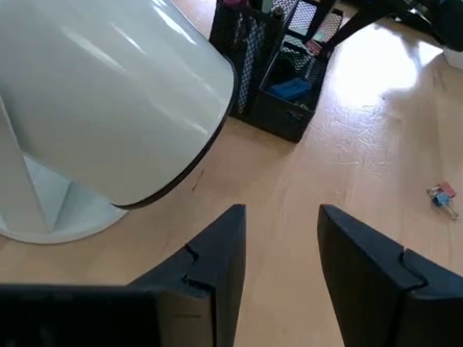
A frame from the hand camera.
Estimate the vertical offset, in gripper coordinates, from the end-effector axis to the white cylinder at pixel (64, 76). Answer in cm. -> 4.3 cm up
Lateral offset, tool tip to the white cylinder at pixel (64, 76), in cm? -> 7.7 cm left
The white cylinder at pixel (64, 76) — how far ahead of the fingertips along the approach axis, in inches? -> About 1.2 in
